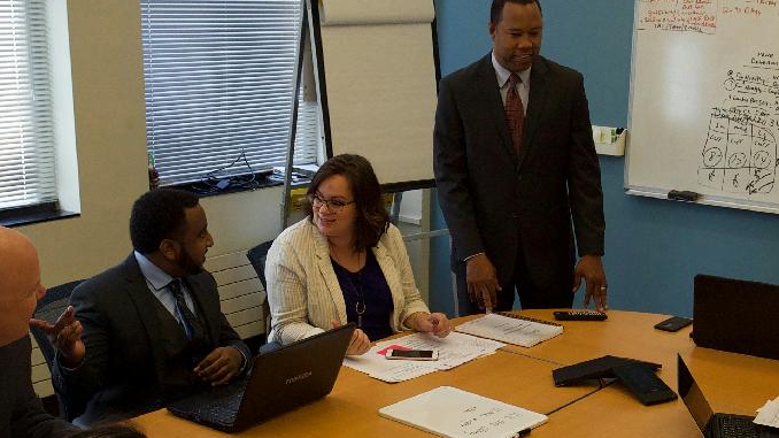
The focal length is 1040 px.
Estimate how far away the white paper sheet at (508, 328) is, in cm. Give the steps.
Edges: (457, 319), (557, 335)
True span ≈ 32.5 cm
Span in the image = √((557 - 457)² + (335 - 319)²) = 101 px
Distance = focal length × true span / span in the image = 1040 × 32.5 / 101 = 334.7 cm
